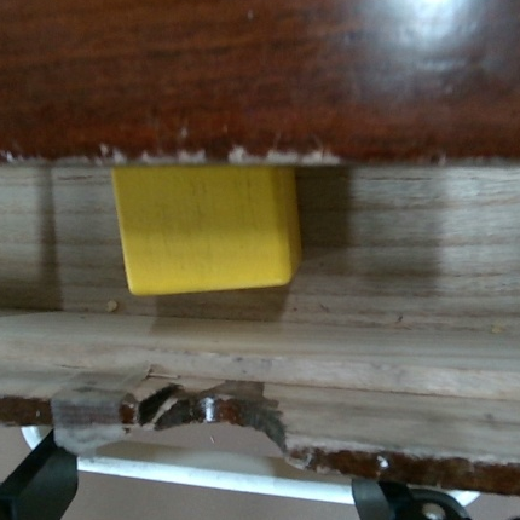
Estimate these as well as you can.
Input: To center the yellow block at (x=206, y=229) on the gripper's axis, what sideways and vertical motion is required? (Unit: centimeters) Leave out the unit. Count left and down as positive.
Output: [0.0, -7.9]
Input: what is distance of the yellow block at (x=206, y=229) to the camera
(Unit: centimeters) Leave out the unit.
Output: 13.5
